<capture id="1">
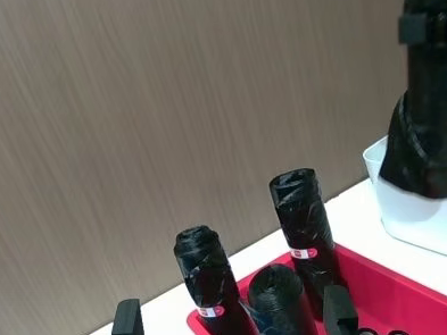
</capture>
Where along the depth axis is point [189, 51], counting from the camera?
0.566 m.
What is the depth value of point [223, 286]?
0.395 m.
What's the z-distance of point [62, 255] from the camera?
0.540 m.
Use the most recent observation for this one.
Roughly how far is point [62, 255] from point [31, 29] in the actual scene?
0.265 m.
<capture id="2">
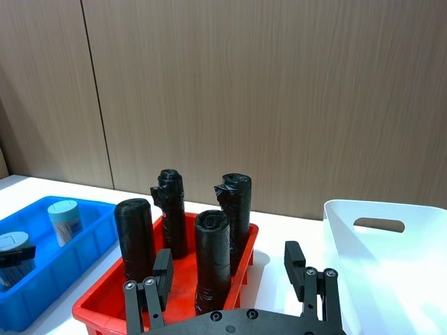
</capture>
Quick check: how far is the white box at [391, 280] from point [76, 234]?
0.557 m.
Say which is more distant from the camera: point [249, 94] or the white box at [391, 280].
Point [249, 94].
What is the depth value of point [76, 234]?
0.517 m.
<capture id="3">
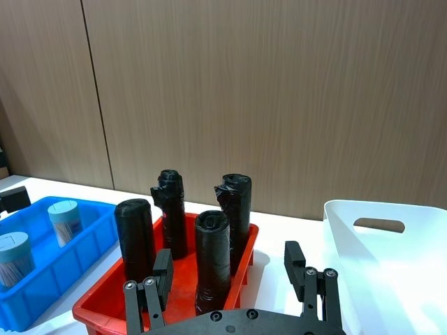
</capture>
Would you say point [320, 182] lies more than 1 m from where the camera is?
Nope.
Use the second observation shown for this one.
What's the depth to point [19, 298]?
0.348 m.
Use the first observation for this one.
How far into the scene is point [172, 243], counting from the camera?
0.607 m.
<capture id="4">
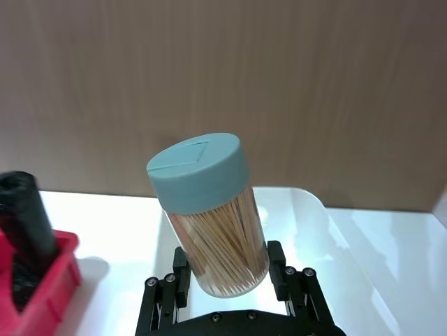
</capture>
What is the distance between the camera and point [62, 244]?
0.324 m.
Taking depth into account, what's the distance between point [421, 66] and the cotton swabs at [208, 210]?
0.410 m.
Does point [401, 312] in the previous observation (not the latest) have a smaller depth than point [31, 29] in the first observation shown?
Yep.
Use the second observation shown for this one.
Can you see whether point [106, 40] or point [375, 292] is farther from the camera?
Point [106, 40].
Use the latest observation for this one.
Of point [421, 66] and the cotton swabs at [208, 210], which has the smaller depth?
The cotton swabs at [208, 210].
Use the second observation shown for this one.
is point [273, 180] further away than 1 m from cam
Nope.
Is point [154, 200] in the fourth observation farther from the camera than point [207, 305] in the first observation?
Yep.
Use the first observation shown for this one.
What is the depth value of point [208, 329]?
0.413 m.
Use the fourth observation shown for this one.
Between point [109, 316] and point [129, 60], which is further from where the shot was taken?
Point [129, 60].
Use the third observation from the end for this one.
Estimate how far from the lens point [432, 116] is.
0.478 m.
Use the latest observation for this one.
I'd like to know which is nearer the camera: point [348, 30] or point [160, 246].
Point [160, 246].
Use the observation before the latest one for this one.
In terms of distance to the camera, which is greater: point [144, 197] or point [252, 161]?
Point [144, 197].
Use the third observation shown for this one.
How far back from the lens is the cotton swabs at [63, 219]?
0.494 m.
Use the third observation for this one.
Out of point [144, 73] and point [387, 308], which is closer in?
Point [387, 308].
